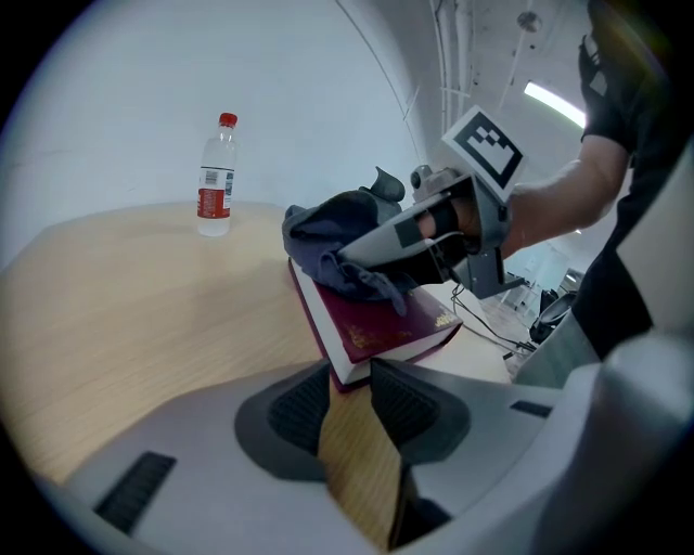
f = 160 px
(1) Camera-wise, the spot at pixel (x=457, y=337) or the spot at pixel (x=475, y=224), which is closer?
Solution: The spot at pixel (x=475, y=224).
(2) I'd like to know which is nearer the camera: the spot at pixel (x=393, y=189) or the book seen at (x=374, y=325).
Solution: The book seen at (x=374, y=325).
(3) Give me the range from the camera to the spot at pixel (x=319, y=185). Report lengths in mm.
Solution: 1076 millimeters.
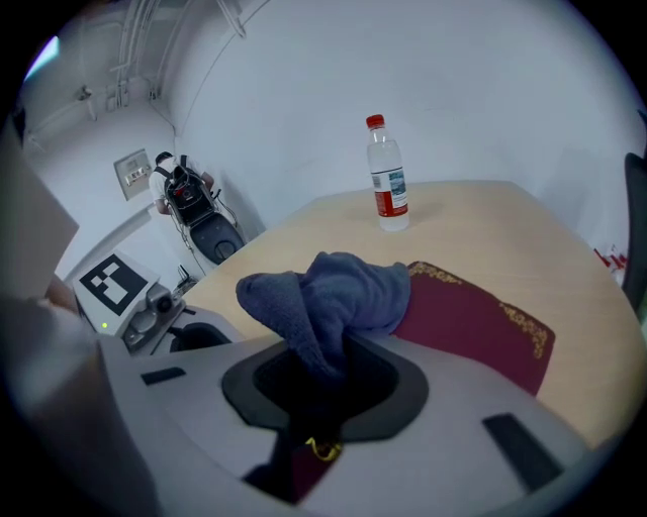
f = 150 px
(4) Camera-wise, the spot at pixel (x=233, y=350) or the spot at pixel (x=257, y=212), which is closer?
Solution: The spot at pixel (x=233, y=350).
(5) I'd like to know which is nearer the camera: the spot at pixel (x=329, y=229) or the spot at pixel (x=359, y=153).
Solution: The spot at pixel (x=329, y=229).
(6) Give me the range from the camera to the spot at pixel (x=259, y=152). Report lengths in mm.
Solution: 899 millimeters.
